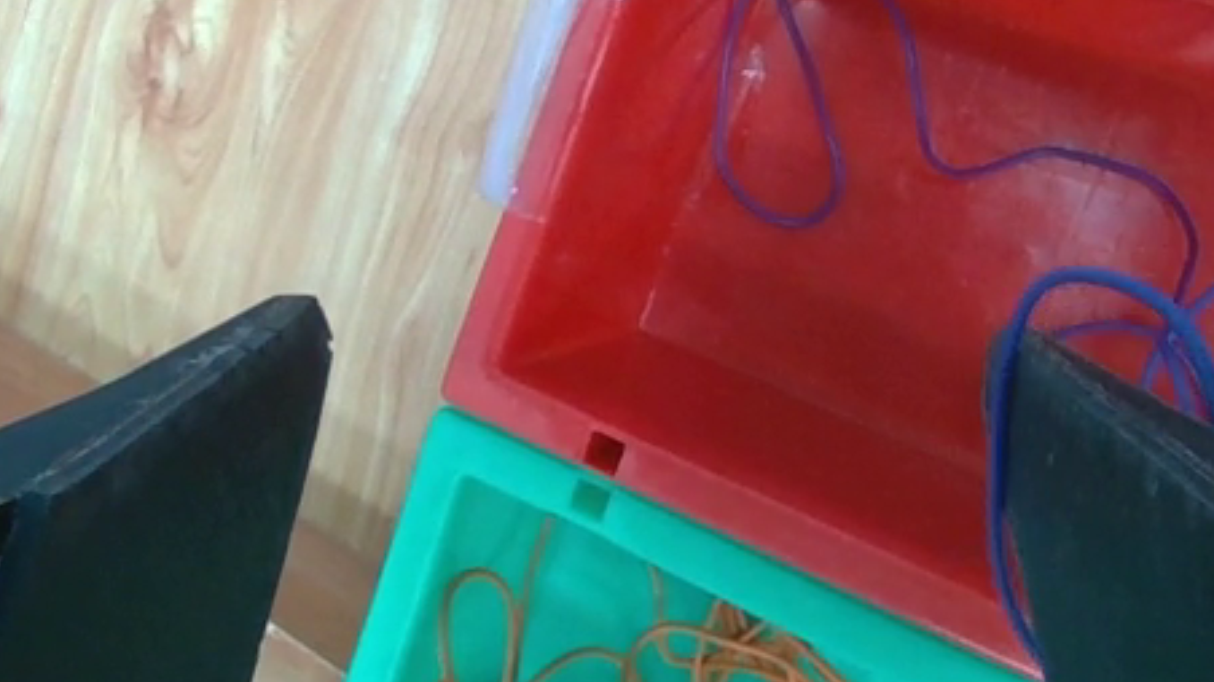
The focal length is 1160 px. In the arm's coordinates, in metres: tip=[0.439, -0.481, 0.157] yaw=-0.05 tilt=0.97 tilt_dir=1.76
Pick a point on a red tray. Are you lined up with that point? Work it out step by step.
Red tray: pixel (734, 355)
Where the gripper would land if lowered vertically: (842, 303)
Error right in the picture ≈ -0.026 m
Error up in the picture ≈ -0.013 m
Picture right, in the arm's axes = (cos(yaw), sin(yaw)) = (cos(-0.05), sin(-0.05)) = (0.999, -0.050)
Picture up, in the arm's axes = (-sin(yaw), cos(yaw)) = (0.050, 0.999)
Move = error right * picture right + error up * picture up = -0.026 * (0.999, -0.050) + (-0.013) * (0.050, 0.999) = (-0.027, -0.012) m
Target = tip + move = (0.439, -0.481) + (-0.027, -0.012) = (0.412, -0.493) m
Length of the move = sqrt((-0.027)^2 + (-0.012)^2) = 0.030 m
Lined up (within 0.02 m)? 0.030 >= 0.02, so no
